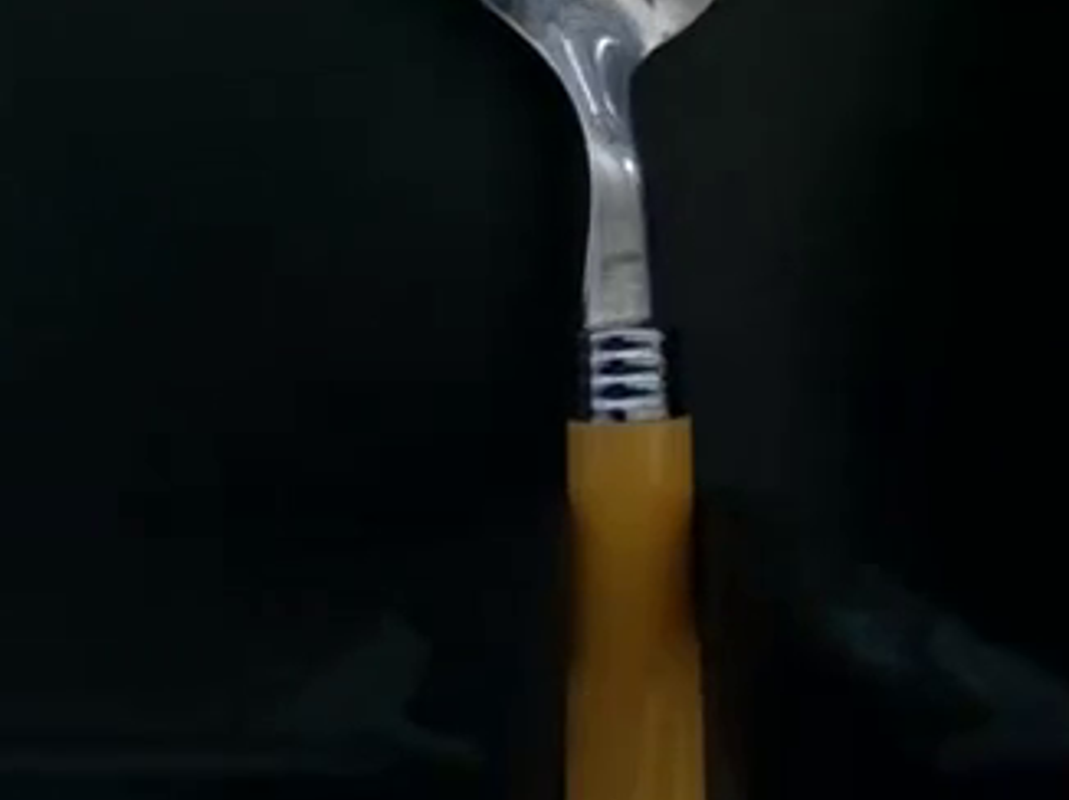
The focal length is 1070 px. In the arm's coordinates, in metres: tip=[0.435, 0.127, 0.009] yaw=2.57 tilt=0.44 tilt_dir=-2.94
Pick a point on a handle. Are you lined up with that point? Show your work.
Handle: at (634, 670)
Going straight down, the gripper lands at: (643, 535)
Offset right in the picture ≈ -0.003 m
Offset up in the picture ≈ -0.012 m
Picture right, in the arm's axes = (cos(yaw), sin(yaw)) = (cos(2.57), sin(2.57)) = (-0.841, 0.541)
Picture up, in the arm's axes = (-sin(yaw), cos(yaw)) = (-0.541, -0.841)
Move = offset right * picture right + offset up * picture up = -0.003 * (-0.841, 0.541) + (-0.012) * (-0.541, -0.841) = (0.009, 0.008) m
New position = tip + move = (0.435, 0.127) + (0.009, 0.008) = (0.444, 0.135) m
Distance to move = sqrt(0.009^2 + 0.008^2) = 0.012 m
Lined up (within 0.02 m)? 0.012 < 0.02, so yes
